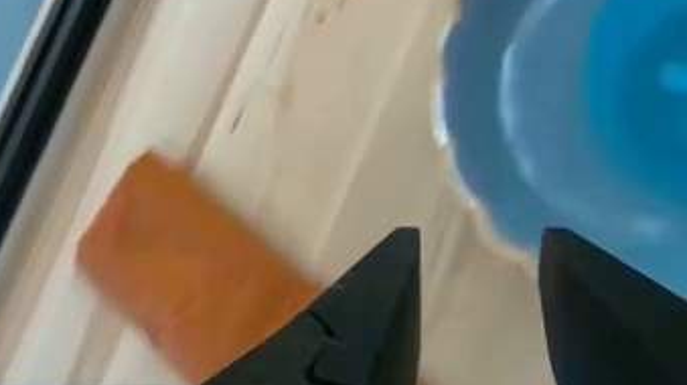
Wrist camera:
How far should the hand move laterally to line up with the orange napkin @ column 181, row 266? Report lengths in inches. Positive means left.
5.5

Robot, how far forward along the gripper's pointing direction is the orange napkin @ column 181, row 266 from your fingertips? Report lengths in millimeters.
197

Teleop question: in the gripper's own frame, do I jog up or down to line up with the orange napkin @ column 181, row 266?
down

